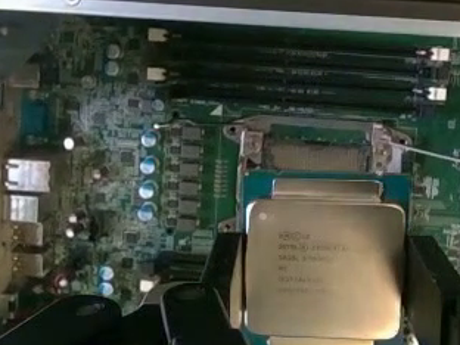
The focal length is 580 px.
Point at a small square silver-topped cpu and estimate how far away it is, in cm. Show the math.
Location: (325, 261)
Endpoints: (321, 336), (326, 202)
Apparent size = sqrt((326 - 321)**2 + (336 - 202)**2) = 134 px
Actual size ~ 3.3 cm
Distance from the camera = focal length * actual size / apparent size = 580 * 3.3 / 134 = 14.3 cm
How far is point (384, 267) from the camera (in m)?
0.14
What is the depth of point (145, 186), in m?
0.32
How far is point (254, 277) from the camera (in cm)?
14.5
